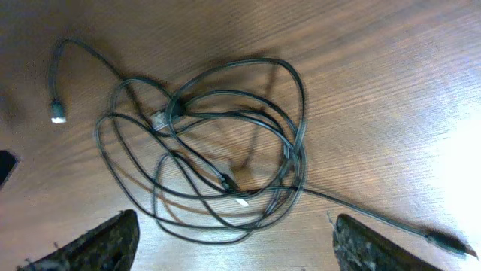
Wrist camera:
What's the distance between the gripper's fingertips and the small plug located at column 58, row 119?
a: 14.3 cm
b: 24.8 cm
c: 43.2 cm
b
